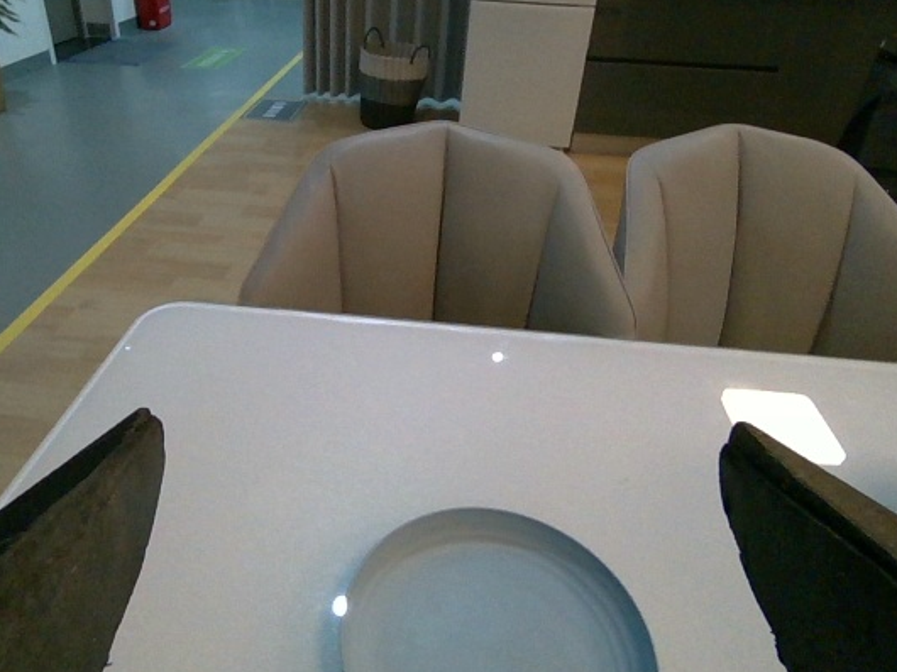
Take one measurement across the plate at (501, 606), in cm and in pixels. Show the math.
True size: about 19.4 cm
Edge pixels: (347, 600), (632, 600)
Apparent size = 632 - 347 = 285 px
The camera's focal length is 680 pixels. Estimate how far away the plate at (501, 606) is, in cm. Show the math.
Depth = focal length * true size / apparent size = 680 * 19.4 / 285 = 46.3 cm
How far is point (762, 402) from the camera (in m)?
0.688
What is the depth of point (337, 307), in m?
0.892
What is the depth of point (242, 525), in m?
0.528
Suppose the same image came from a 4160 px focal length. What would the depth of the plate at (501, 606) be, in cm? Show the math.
Depth = focal length * true size / apparent size = 4160 * 19.4 / 285 = 283.2 cm
